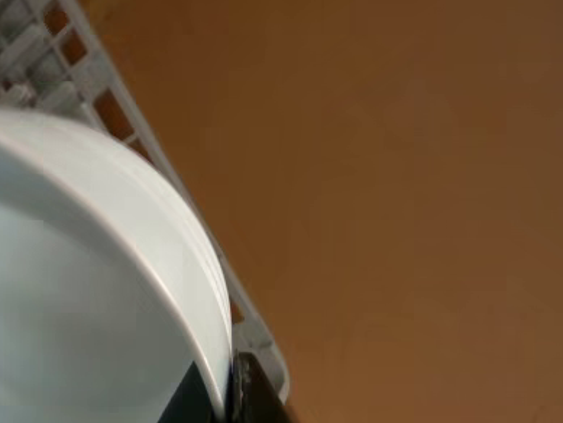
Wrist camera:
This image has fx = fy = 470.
Report the point-to-point distance between the point at 303,168 and the point at 517,218. (Unit: centimetres) No need to be exact. about 21 centimeters
Report the point-to-point distance between the point at 73,78 and the point at 242,91. (Unit: centimetres) No need to be exact. about 18 centimeters
Report the point-to-point distance between the point at 41,100 and the point at 326,377. (Unit: centimetres) No need to be exact. about 42 centimeters
How much distance separates the camera from the point at 326,377? (Unit: centimetres) No need to be exact. about 56 centimeters
How far does the point at 242,91 lie from the point of view of this shot? (Unit: centimetres) No need to be exact. about 51 centimeters
please estimate depth for the point at 326,249
(Unit: centimetres) No need to be exact. about 52 centimeters
Is the camera closer to the point at 303,168 than to the point at 73,78? Yes or no? no
Work out how far the point at 517,218 is from the camera's viewpoint. (Unit: centimetres) No need to be exact. about 48 centimeters
